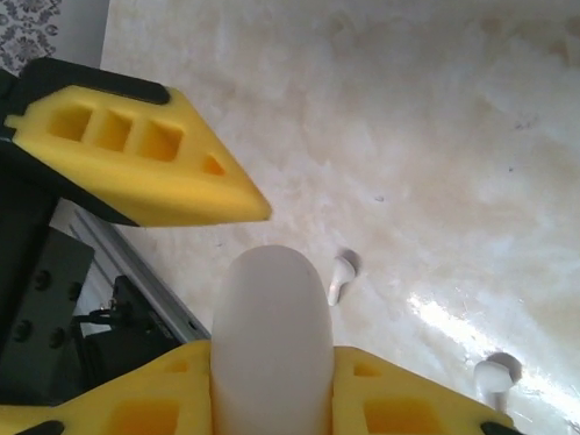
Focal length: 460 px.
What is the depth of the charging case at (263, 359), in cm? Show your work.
True span: about 2.0 cm
Edges: (210, 359), (334, 359)
Span in the image = 334 - 210 = 124 px
Distance from the camera = focal length * true span / span in the image = 460 * 2.0 / 124 = 7.4 cm
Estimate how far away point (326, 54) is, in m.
0.287
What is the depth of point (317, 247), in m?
0.297
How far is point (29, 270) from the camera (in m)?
0.140
